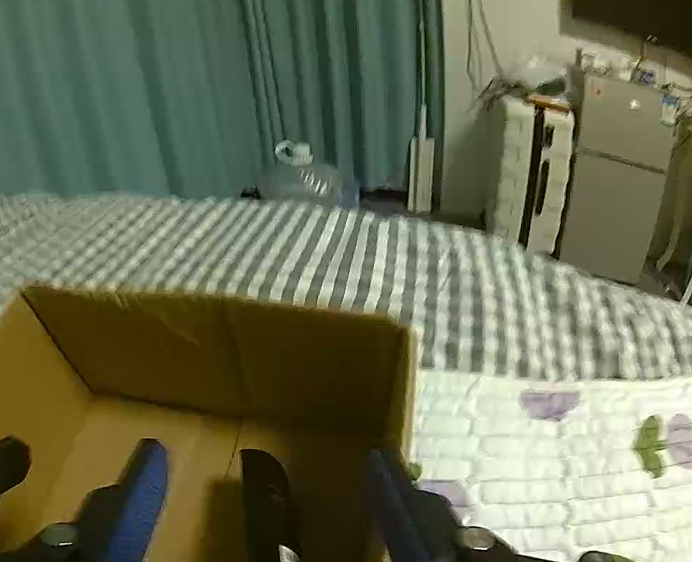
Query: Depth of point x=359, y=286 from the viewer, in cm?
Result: approx. 35.2 cm
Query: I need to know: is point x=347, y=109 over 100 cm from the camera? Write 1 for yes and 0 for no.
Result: 1
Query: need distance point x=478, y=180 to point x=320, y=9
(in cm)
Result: approx. 107.8 cm
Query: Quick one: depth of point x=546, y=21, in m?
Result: approx. 1.496 m
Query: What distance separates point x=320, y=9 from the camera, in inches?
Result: approx. 70.8 in
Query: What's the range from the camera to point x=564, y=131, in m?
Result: approx. 1.372 m
